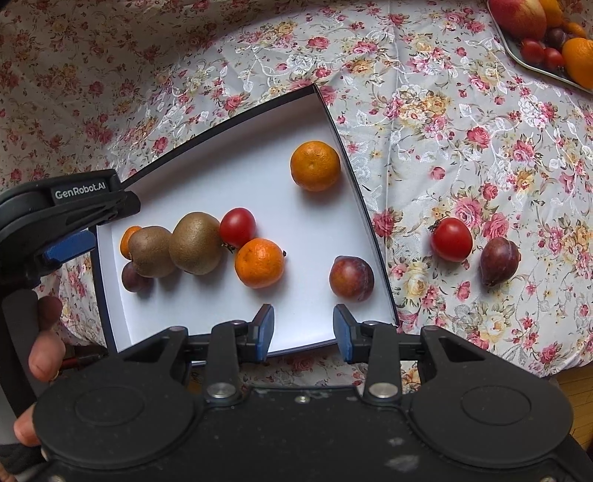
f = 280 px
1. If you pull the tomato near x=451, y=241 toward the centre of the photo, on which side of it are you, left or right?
left
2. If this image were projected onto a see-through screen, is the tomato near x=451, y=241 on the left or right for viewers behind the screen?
left
